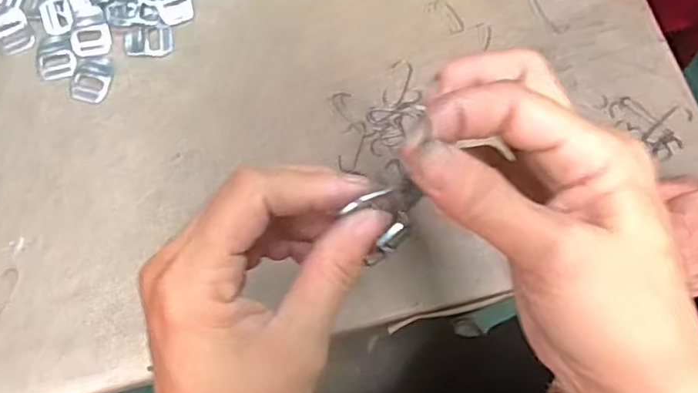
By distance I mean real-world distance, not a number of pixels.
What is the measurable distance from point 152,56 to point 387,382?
33.74 inches

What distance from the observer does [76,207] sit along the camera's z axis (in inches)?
16.81

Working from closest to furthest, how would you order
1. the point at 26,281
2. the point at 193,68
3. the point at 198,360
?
the point at 198,360, the point at 26,281, the point at 193,68

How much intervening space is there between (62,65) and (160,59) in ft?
0.255

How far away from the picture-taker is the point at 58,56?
45.7 cm

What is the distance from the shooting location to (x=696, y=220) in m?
0.424

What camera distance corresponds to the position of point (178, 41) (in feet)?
1.544

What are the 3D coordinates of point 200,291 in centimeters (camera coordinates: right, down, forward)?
(-4.5, 2.9, 17.8)

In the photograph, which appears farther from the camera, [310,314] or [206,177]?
[206,177]

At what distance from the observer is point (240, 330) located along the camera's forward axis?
7.37 inches

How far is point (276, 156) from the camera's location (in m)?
0.451

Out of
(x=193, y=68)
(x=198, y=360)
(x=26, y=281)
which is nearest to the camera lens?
(x=198, y=360)

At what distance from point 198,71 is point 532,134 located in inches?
13.10

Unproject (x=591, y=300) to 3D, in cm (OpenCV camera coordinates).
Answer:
(6.9, 3.0, 18.2)

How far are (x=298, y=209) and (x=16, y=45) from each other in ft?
1.269

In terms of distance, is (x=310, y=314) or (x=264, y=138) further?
(x=264, y=138)

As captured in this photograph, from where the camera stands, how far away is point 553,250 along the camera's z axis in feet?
0.596

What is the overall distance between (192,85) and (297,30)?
96 mm

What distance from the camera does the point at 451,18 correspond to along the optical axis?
0.498m

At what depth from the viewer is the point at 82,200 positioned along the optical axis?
16.90 inches

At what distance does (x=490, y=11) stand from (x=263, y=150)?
217 mm

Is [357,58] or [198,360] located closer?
[198,360]

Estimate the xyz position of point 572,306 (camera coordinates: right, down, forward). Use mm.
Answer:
(64, 32, 183)
